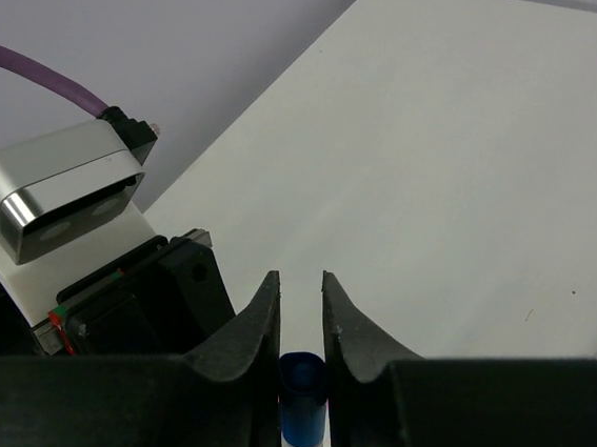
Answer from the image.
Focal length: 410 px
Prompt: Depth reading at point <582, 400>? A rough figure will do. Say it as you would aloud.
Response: Thirty-two millimetres.

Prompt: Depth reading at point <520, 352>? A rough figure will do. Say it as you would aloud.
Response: Three hundred sixty-nine millimetres.

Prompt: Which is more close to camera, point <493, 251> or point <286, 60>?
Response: Point <493, 251>.

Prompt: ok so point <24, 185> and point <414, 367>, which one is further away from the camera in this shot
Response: Point <24, 185>.

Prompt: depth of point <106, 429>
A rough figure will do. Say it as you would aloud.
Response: Thirty-three millimetres.

